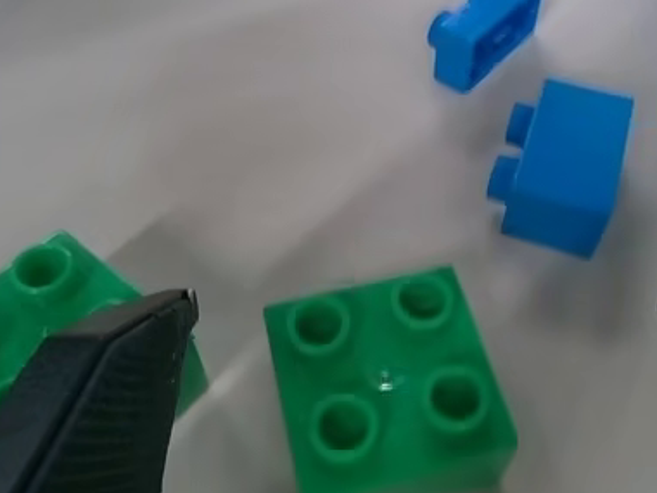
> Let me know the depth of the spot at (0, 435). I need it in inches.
Roughly 2.5 inches.
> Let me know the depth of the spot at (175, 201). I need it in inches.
Roughly 5.9 inches.
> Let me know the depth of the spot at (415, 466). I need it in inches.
Roughly 3.8 inches.
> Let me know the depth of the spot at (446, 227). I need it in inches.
Roughly 5.5 inches.
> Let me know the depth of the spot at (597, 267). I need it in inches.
Roughly 5.1 inches.
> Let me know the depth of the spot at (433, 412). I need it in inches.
Roughly 3.8 inches.
